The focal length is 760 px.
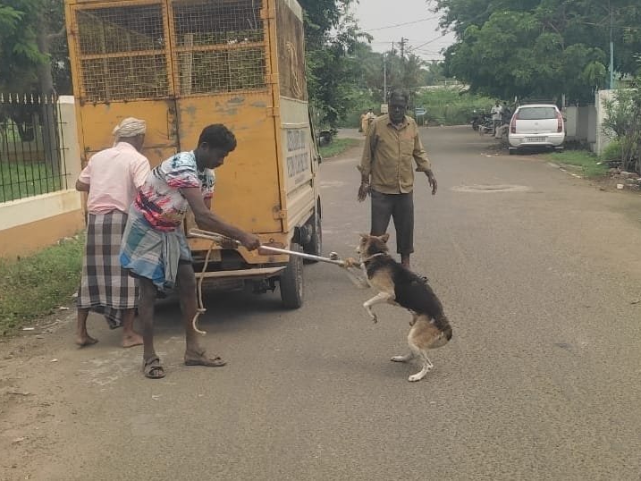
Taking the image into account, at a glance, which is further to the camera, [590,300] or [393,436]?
[590,300]

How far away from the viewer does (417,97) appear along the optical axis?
59.5 m

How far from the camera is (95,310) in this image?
19.5 feet

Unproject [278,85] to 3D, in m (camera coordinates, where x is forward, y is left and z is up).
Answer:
(5.90, 0.33, 1.20)

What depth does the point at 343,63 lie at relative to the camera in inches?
1085

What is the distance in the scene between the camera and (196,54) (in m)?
5.92

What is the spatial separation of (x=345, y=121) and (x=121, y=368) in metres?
25.3

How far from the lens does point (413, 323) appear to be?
16.2ft

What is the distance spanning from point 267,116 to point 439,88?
6847 centimetres

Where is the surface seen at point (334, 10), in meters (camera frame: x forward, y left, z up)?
(26.26, -0.50, 7.97)

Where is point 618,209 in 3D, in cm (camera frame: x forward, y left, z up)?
(1200, -475, 49)

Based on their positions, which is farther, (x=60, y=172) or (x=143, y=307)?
(x=60, y=172)

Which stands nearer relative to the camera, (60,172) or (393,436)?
(393,436)

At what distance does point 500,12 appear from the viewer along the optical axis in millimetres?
24802

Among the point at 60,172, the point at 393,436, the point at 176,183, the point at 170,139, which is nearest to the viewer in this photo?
the point at 393,436

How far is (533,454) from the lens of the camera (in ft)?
12.2

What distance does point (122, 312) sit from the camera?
596 centimetres

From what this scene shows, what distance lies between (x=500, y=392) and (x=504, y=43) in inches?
838

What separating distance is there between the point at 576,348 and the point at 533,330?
496mm

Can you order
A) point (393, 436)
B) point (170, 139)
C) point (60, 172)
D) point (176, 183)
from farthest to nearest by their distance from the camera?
point (60, 172), point (170, 139), point (176, 183), point (393, 436)

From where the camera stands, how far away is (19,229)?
8829 mm

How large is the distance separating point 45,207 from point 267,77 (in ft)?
15.6

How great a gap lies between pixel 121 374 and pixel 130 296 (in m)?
0.81
